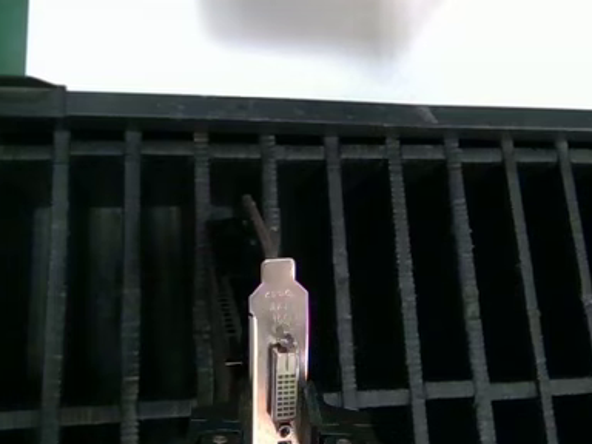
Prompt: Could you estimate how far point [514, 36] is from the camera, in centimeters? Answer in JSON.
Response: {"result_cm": 56.4}

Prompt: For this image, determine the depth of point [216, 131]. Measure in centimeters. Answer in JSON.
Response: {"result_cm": 34.3}

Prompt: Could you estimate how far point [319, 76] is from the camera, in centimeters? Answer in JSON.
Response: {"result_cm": 50.8}

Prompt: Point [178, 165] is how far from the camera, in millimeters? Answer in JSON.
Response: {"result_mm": 352}

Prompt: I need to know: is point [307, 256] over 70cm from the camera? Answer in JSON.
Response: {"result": false}

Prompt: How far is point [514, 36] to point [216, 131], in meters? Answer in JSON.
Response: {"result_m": 0.353}

